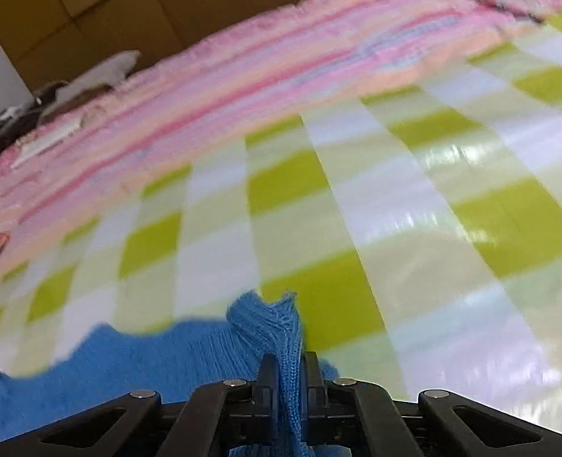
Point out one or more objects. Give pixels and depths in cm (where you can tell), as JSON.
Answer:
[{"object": "blue knitted garment", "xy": [276, 322]}, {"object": "sheet", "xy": [488, 208], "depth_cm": 20.5}]

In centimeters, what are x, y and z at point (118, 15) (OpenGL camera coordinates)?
(-78.9, 105.1, -177.3)

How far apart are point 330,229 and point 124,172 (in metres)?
0.336

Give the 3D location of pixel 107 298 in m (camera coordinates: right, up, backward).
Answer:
(-0.125, -0.048, -0.283)

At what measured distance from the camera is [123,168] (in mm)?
505

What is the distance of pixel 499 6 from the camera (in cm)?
44.9

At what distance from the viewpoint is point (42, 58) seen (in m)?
1.828

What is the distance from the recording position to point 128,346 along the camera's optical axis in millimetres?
218

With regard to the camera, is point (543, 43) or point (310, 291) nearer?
point (310, 291)

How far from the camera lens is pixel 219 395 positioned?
88mm

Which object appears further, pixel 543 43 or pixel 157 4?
pixel 157 4

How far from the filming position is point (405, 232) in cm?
21.6

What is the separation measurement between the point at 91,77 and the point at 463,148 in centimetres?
136.9

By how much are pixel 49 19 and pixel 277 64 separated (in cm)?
183.1

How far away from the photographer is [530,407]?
0.412 ft

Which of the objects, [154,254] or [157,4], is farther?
[157,4]

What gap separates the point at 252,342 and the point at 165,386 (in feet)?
0.156

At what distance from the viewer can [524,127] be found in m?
0.241
